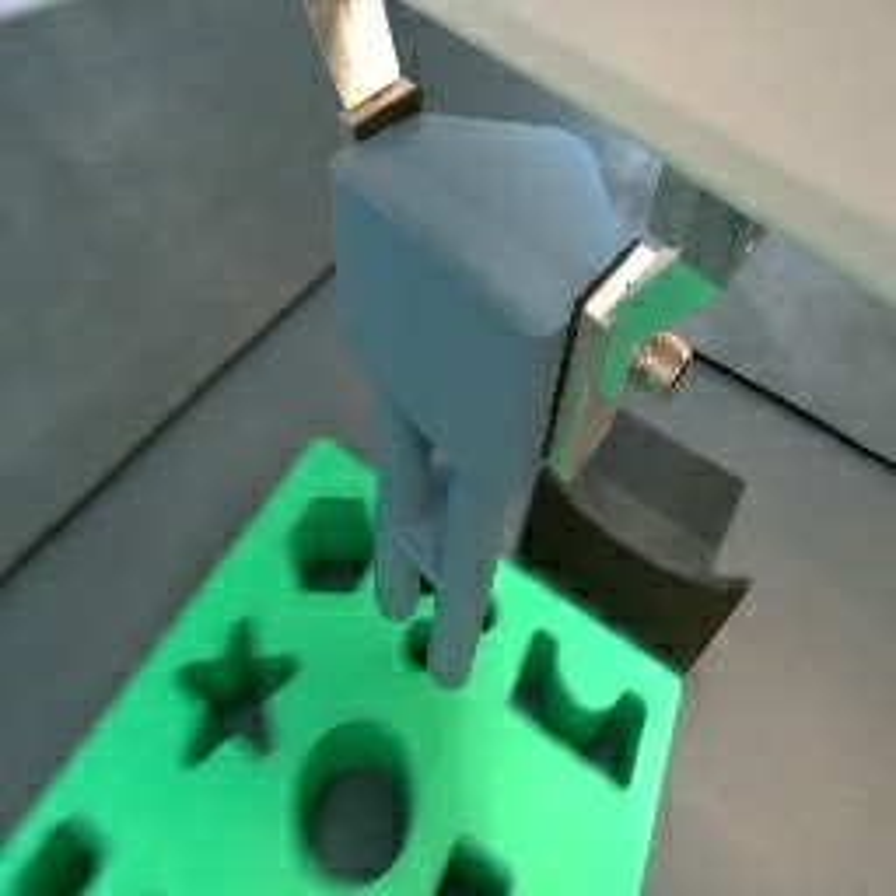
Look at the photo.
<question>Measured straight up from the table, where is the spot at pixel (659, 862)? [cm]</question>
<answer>0.0</answer>
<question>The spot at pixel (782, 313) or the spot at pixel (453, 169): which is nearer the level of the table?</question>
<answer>spot at pixel (782, 313)</answer>
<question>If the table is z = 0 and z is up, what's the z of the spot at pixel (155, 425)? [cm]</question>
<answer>0.0</answer>
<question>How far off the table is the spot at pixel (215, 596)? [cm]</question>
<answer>4.9</answer>
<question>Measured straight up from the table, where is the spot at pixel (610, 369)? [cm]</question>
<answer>22.0</answer>
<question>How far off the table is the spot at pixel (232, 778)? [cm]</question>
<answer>4.9</answer>
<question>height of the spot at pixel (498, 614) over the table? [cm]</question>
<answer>4.7</answer>
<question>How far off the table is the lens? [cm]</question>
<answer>30.0</answer>
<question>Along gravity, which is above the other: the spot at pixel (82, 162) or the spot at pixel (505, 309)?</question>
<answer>spot at pixel (505, 309)</answer>
